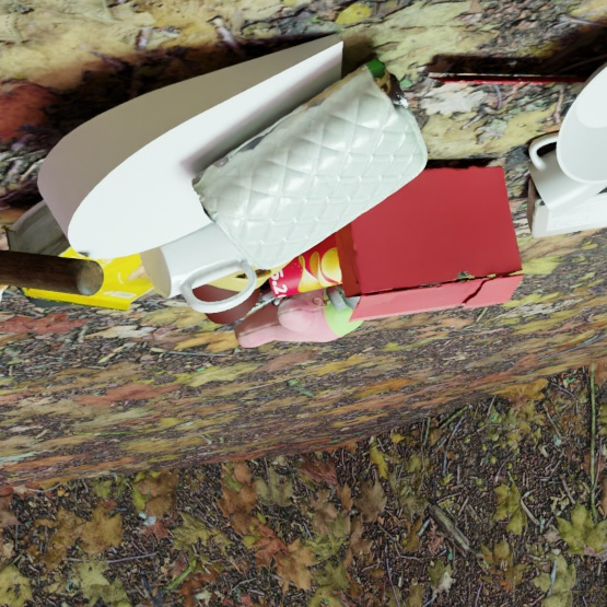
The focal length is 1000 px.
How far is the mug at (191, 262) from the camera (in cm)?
96.0
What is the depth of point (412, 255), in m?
1.126
